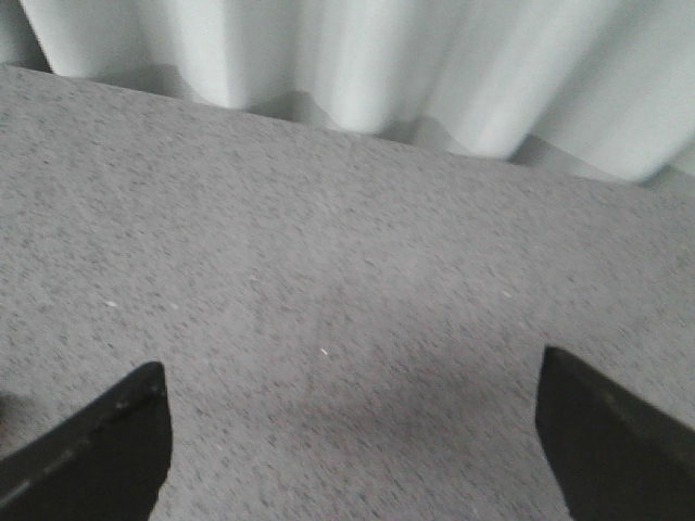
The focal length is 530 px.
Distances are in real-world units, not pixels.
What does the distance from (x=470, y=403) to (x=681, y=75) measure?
0.975ft

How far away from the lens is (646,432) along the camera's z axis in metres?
0.08

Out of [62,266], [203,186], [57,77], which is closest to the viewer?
[62,266]

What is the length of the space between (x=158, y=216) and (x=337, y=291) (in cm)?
15.7

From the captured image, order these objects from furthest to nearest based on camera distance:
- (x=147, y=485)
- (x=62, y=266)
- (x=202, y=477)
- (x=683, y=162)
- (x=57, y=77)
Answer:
(x=683, y=162) → (x=57, y=77) → (x=62, y=266) → (x=202, y=477) → (x=147, y=485)

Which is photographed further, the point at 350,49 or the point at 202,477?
the point at 350,49

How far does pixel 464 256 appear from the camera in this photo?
1.494 feet

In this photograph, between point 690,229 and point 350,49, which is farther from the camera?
point 690,229

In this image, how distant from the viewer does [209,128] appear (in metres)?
0.48

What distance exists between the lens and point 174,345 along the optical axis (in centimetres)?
38.8

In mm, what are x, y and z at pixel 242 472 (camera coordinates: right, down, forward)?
(-67, 149, 357)

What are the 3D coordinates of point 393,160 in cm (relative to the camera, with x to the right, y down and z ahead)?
(4.5, -8.1, 49.0)

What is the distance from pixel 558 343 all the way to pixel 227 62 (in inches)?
13.64

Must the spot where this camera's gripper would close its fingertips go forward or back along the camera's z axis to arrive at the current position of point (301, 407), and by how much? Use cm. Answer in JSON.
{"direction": "forward", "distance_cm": 26.4}

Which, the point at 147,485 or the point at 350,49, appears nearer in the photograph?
the point at 147,485

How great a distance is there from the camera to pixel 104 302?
0.40 meters

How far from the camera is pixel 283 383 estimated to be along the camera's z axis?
0.39m

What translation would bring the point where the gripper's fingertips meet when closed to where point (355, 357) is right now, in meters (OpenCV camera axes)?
(0.006, 0.051, 0.286)

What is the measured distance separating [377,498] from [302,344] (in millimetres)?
117

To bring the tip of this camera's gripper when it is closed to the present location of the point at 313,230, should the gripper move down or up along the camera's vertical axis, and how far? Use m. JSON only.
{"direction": "up", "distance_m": 0.046}

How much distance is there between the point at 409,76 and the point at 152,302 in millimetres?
277

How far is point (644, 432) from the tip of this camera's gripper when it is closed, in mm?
56

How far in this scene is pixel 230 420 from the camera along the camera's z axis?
14.59 inches

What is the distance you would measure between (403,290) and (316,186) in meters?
0.12

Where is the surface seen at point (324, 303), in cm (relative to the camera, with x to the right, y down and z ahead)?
(-1.6, 4.3, 41.9)

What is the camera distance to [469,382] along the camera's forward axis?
0.41 m

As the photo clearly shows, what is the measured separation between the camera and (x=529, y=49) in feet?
1.32
